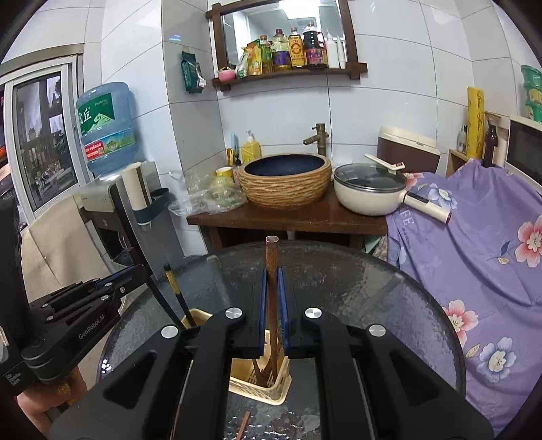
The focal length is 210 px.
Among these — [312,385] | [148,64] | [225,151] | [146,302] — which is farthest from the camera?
[225,151]

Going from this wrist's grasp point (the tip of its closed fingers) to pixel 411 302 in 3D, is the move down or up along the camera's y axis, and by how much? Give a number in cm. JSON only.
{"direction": "down", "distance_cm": 15.1}

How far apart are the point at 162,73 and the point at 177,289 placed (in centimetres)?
83.0

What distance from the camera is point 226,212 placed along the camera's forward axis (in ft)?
2.750

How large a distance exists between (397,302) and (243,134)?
41.17 inches

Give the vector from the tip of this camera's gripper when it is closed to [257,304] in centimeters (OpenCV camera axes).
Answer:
(-0.7, 0.2, -4.1)

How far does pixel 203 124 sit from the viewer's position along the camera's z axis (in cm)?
90.9

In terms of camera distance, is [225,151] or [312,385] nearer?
[312,385]

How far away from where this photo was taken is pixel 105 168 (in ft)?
2.155

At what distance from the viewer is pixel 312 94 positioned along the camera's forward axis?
2.881ft

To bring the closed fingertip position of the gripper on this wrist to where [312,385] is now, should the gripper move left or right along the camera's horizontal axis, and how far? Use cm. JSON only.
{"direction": "right", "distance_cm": 6.9}

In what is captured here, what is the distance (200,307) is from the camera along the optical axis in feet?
1.425

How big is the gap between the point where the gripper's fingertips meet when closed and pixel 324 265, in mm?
423

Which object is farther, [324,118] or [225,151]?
[225,151]

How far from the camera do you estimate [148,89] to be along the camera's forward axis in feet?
2.122

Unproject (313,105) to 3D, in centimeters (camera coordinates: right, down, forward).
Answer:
(21.3, -55.7, 90.5)

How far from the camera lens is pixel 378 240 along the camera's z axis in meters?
0.665

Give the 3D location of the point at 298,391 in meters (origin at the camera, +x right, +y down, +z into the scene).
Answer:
(0.047, 0.284, 0.253)

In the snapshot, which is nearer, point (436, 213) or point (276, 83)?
point (436, 213)

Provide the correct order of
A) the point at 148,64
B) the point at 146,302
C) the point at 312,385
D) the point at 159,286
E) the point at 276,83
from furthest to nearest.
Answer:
the point at 276,83 → the point at 148,64 → the point at 159,286 → the point at 146,302 → the point at 312,385

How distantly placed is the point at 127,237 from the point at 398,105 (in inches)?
54.10

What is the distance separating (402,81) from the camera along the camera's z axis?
70.0cm

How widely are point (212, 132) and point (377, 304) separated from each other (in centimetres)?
103.5

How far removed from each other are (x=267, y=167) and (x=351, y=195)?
0.451m

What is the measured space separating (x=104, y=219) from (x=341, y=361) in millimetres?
988

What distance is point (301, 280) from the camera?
48.4 cm

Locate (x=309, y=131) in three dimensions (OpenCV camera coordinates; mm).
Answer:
(195, -438, 980)
